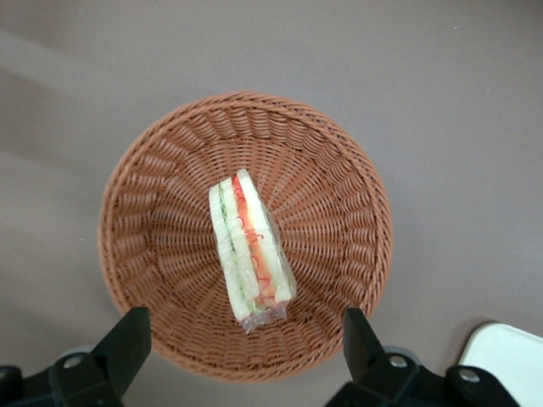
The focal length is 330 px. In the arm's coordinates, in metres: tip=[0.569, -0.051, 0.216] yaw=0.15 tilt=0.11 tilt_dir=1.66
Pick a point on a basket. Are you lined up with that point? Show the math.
Basket: at (160, 170)
Going straight down, the gripper lands at: (257, 265)
Gap right in the picture ≈ -0.105 m
Gap up in the picture ≈ 0.084 m
Picture right, in the arm's axes = (cos(yaw), sin(yaw)) = (cos(0.15), sin(0.15)) = (0.989, 0.149)
Picture up, in the arm's axes = (-sin(yaw), cos(yaw)) = (-0.149, 0.989)
Move = gap right * picture right + gap up * picture up = -0.105 * (0.989, 0.149) + 0.084 * (-0.149, 0.989) = (-0.116, 0.067) m
Goal = tip + move = (0.569, -0.051) + (-0.116, 0.067) = (0.453, 0.016) m
Distance to move = sqrt((-0.116)^2 + 0.067^2) = 0.134 m
Lined up (within 0.02 m)? 0.134 >= 0.02, so no
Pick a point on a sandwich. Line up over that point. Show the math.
Sandwich: at (249, 247)
Going straight down, the gripper lands at: (257, 265)
Gap right in the picture ≈ -0.007 m
Gap up in the picture ≈ 0.013 m
Picture right, in the arm's axes = (cos(yaw), sin(yaw)) = (cos(0.15), sin(0.15)) = (0.989, 0.149)
Picture up, in the arm's axes = (-sin(yaw), cos(yaw)) = (-0.149, 0.989)
Move = gap right * picture right + gap up * picture up = -0.007 * (0.989, 0.149) + 0.013 * (-0.149, 0.989) = (-0.009, 0.012) m
Goal = tip + move = (0.569, -0.051) + (-0.009, 0.012) = (0.560, -0.039) m
Distance to move = sqrt((-0.009)^2 + 0.012^2) = 0.015 m
Lined up before the move (within 0.02 m)? 0.015 < 0.02, so yes
